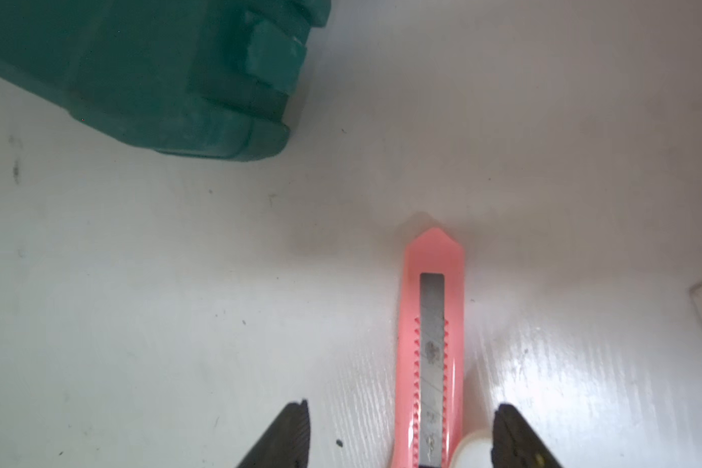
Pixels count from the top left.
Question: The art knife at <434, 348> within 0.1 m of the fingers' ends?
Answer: yes

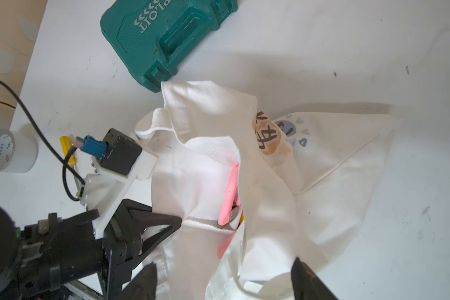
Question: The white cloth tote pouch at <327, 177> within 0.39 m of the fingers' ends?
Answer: yes

